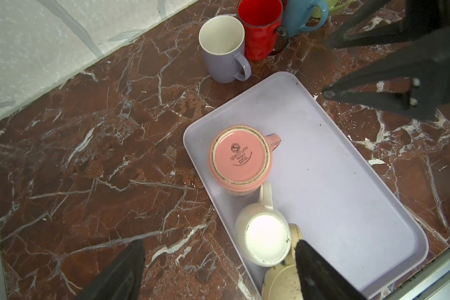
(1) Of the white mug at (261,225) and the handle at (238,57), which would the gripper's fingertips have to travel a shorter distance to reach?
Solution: white mug
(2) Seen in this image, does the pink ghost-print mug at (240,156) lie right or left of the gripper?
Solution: right
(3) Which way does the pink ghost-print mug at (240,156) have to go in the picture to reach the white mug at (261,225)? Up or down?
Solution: down
